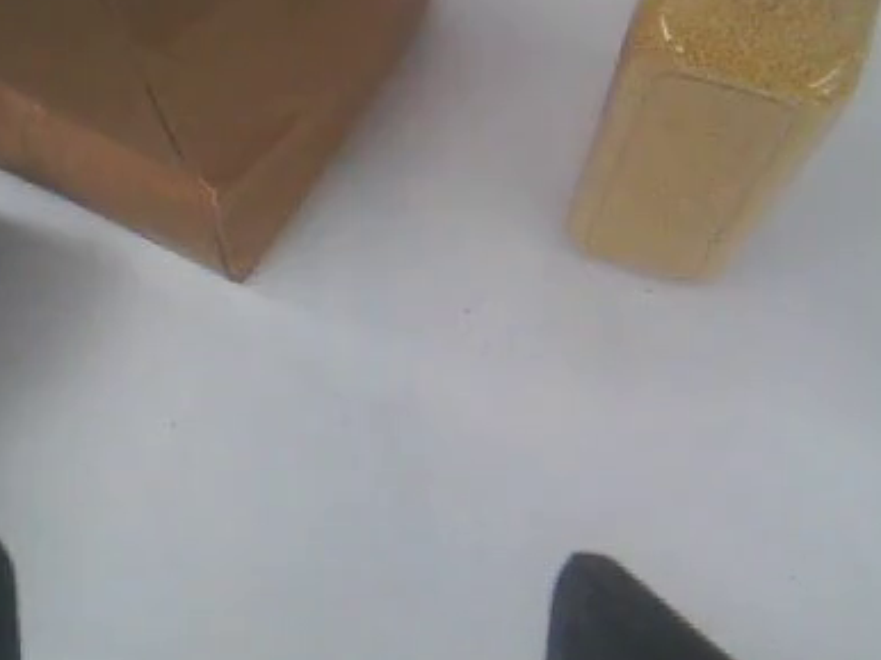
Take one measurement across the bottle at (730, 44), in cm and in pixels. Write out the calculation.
Real span ≈ 5.3 cm
Opposite edges: (634, 14), (856, 85)
Span in the image = √((856 − 634)² + (85 − 14)²) = 233 px
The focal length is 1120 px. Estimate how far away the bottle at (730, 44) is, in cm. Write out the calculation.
Distance from the camera = focal length × real span / span in the image = 1120 × 5.3 / 233 = 25.5 cm
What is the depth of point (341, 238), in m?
0.40
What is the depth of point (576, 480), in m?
0.37
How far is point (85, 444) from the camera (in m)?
0.39
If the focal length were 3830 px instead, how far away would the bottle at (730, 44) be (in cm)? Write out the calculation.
Distance from the camera = focal length × real span / span in the image = 3830 × 5.3 / 233 = 87.1 cm
